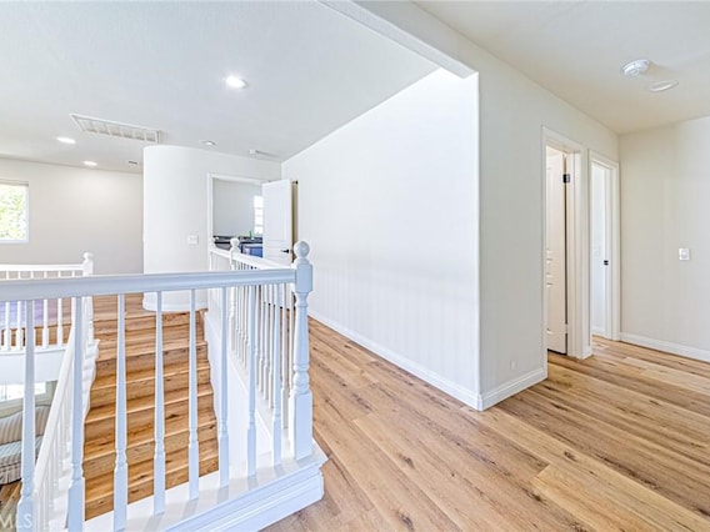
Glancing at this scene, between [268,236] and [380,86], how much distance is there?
3179mm

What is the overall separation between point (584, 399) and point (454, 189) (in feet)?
5.99

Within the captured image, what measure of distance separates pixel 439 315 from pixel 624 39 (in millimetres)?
2151

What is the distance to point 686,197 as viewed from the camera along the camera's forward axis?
3.25 meters

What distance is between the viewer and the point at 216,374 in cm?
319

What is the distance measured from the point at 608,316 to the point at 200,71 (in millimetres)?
4899

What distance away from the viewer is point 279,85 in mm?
2789

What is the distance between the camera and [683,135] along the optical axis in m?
3.26

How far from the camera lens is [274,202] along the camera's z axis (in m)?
5.10

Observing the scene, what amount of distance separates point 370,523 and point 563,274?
2.96 metres

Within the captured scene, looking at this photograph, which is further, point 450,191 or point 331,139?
point 331,139

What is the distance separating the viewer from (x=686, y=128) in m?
3.23

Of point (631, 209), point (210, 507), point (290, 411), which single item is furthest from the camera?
point (631, 209)

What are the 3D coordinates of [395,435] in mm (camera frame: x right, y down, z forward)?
(245, 1014, 1952)

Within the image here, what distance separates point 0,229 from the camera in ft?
18.1

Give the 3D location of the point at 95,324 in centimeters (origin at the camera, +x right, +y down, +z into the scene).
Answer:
(-307, 69, 390)

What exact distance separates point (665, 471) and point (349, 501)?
1605 mm

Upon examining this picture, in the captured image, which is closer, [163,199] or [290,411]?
[290,411]

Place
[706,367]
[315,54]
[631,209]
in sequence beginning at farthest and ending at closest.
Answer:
[631,209], [706,367], [315,54]

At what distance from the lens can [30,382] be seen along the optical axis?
0.96 meters

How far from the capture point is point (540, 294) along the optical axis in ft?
8.81

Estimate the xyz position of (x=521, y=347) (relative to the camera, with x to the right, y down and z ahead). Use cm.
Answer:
(132, 64, 255)

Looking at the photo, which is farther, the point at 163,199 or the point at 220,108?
the point at 163,199
